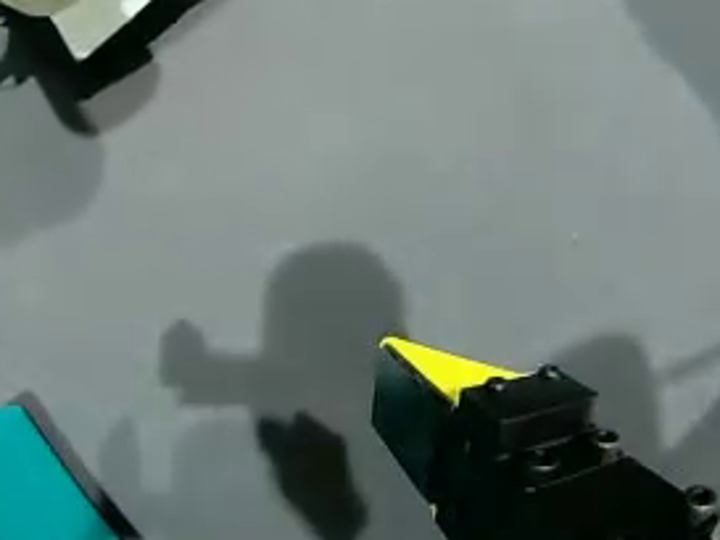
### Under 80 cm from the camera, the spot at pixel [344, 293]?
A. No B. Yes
B

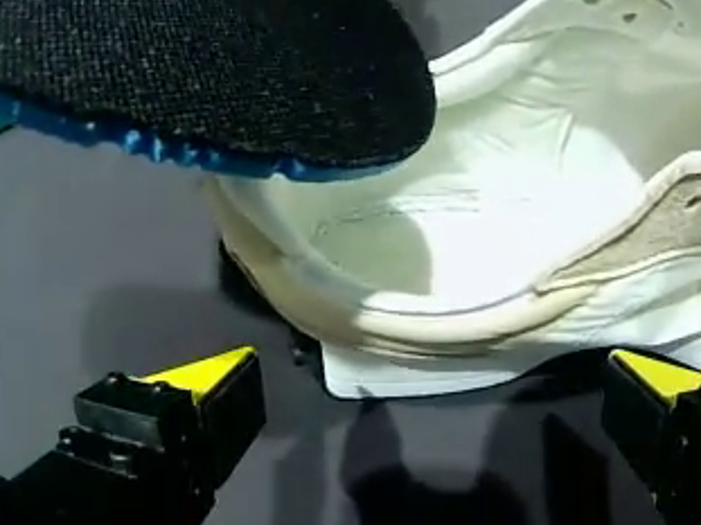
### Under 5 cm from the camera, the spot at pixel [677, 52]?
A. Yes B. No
B

